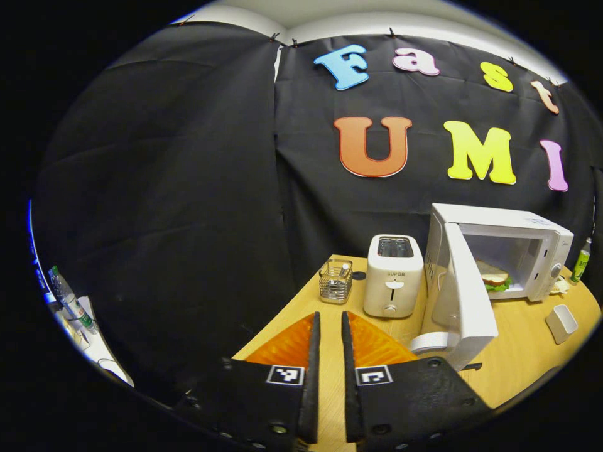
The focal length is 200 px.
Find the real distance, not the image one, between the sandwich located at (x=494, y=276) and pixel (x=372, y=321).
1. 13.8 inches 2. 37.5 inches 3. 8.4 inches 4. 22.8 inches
1
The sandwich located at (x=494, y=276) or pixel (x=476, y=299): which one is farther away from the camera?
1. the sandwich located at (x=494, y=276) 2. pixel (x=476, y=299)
1
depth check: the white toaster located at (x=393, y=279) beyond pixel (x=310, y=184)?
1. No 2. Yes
1
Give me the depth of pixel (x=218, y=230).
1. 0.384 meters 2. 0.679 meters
2
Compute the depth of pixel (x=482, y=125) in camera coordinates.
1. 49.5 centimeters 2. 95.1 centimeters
1
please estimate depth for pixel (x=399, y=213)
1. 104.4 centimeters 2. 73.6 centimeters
2
